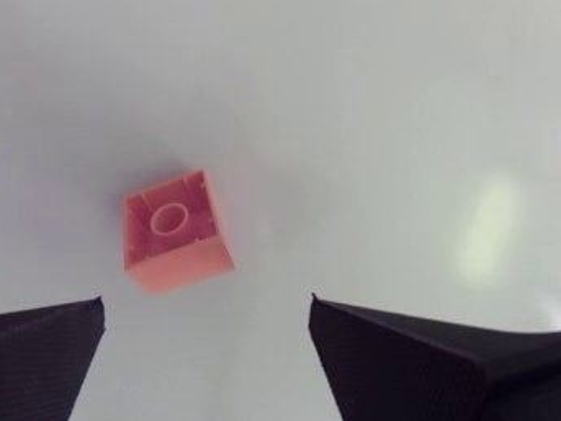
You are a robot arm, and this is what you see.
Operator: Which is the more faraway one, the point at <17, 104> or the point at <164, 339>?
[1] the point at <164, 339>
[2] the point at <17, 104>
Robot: 1
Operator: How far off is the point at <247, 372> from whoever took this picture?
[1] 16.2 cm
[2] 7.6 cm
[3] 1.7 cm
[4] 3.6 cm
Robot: 1
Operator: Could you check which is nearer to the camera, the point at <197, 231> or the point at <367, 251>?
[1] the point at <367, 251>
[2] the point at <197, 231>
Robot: 2
